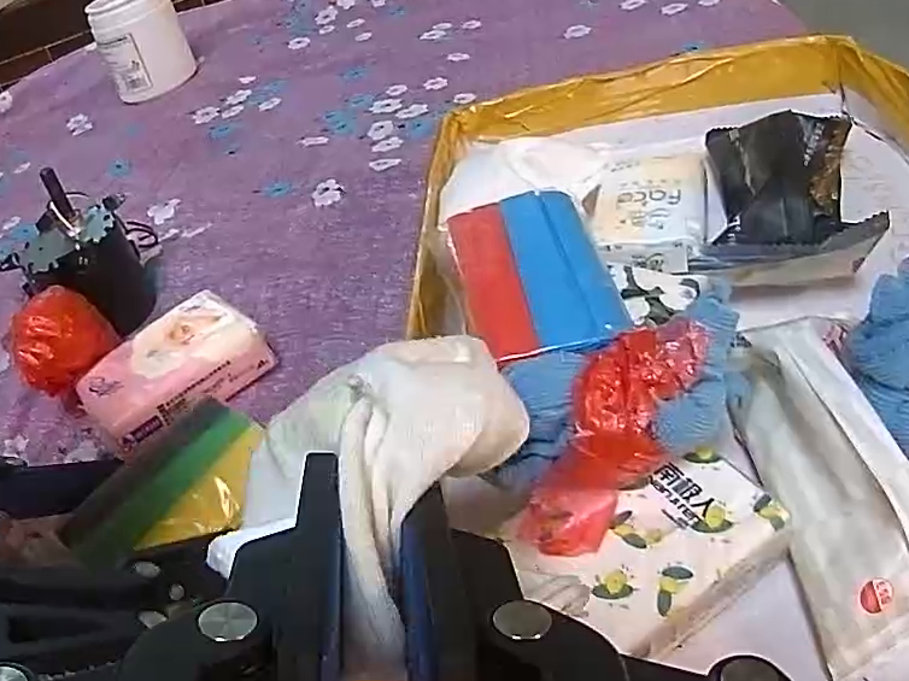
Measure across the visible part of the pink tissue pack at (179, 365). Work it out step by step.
True span ≈ 7.9 cm
Opposite edges: (92, 418), (253, 321)
Span in the image = √((253 - 92)² + (418 - 321)²) = 188 px
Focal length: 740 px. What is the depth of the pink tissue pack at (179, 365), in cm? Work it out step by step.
Distance from the camera = focal length × true span / span in the image = 740 × 7.9 / 188 = 31.1 cm
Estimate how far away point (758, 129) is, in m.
0.282
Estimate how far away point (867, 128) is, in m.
0.307
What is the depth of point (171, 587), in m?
0.186
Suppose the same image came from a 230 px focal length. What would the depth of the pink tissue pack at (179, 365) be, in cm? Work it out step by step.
Distance from the camera = focal length × true span / span in the image = 230 × 7.9 / 188 = 9.7 cm
